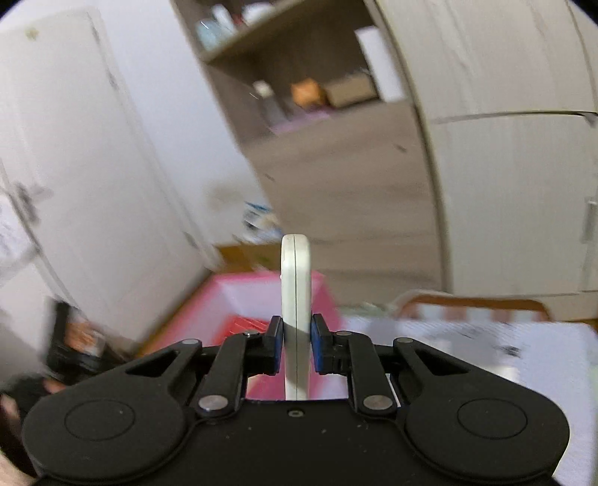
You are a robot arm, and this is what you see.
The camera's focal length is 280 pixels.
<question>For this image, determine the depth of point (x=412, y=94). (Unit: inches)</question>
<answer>17.3</answer>
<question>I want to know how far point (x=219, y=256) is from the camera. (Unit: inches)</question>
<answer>67.3</answer>
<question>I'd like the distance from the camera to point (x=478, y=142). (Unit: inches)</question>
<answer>15.5</answer>
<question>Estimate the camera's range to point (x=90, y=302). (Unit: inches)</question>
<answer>40.9</answer>
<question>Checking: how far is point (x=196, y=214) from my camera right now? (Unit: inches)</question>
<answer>61.9</answer>
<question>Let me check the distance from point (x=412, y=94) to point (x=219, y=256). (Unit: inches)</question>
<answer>58.3</answer>
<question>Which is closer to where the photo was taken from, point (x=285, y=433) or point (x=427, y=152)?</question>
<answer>point (x=285, y=433)</answer>
